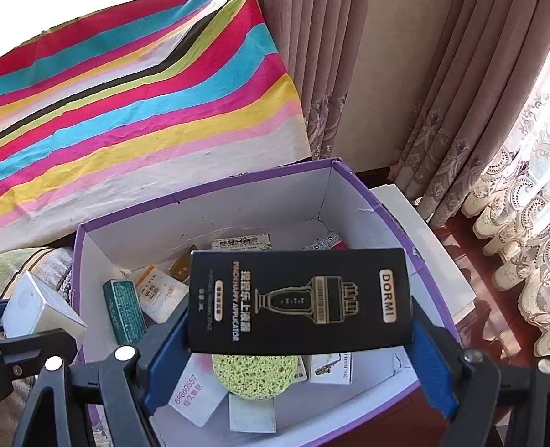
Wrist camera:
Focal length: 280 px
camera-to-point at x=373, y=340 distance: 3 inches
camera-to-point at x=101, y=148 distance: 12 inches
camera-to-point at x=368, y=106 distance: 31 inches
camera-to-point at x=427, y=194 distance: 35 inches
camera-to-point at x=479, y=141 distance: 25 inches
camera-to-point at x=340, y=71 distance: 25 inches
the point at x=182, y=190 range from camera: 11 inches
